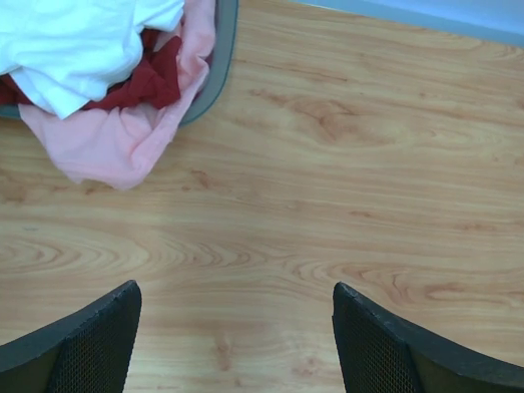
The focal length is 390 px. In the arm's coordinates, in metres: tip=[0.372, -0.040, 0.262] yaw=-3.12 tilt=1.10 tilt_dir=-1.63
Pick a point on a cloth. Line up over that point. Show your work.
Cloth: at (114, 147)
Spot straight below the gripper: (195, 321)
Offset right in the image: about -0.075 m
Offset up in the image: about 0.134 m
Image right, in the arm's axes = (cos(yaw), sin(yaw)) = (cos(-3.12), sin(-3.12)) = (-1.000, -0.022)
Image up, in the arm's axes = (-sin(yaw), cos(yaw)) = (0.022, -1.000)
Move = offset right * image right + offset up * image up = -0.075 * (-1.000, -0.022) + 0.134 * (0.022, -1.000) = (0.078, -0.132) m
New position = tip + move = (0.372, -0.040) + (0.078, -0.132) = (0.450, -0.172) m
Distance to move = sqrt(0.078^2 + (-0.132)^2) = 0.153 m
Lined up already (within 0.02 m)? 0.153 >= 0.02, so no
